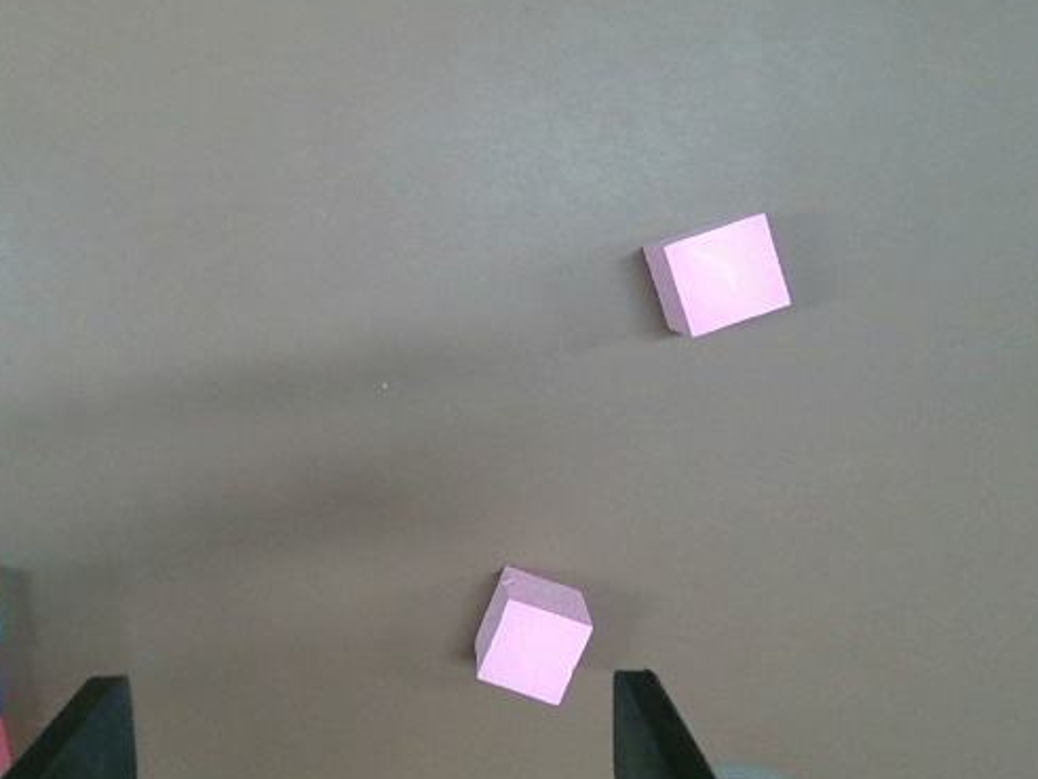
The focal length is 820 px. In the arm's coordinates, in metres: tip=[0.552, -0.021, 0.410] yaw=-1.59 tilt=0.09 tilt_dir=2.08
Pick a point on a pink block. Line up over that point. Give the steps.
Pink block: pixel (534, 634)
Going straight down, the gripper lands at: (451, 376)
Error right in the image ~ 0.056 m
Error up in the image ~ -0.163 m
Image right, in the arm's axes = (cos(yaw), sin(yaw)) = (cos(-1.59), sin(-1.59)) = (-0.019, -1.000)
Image up, in the arm's axes = (-sin(yaw), cos(yaw)) = (1.000, -0.019)
Move = error right * image right + error up * image up = 0.056 * (-0.019, -1.000) + (-0.163) * (1.000, -0.019) = (-0.164, -0.053) m
Target = tip + move = (0.552, -0.021) + (-0.164, -0.053) = (0.388, -0.074) m
Length of the move = sqrt((-0.164)**2 + (-0.053)**2) = 0.172 m
Lined up before moving (within 0.02 m)? 0.172 >= 0.02, so no
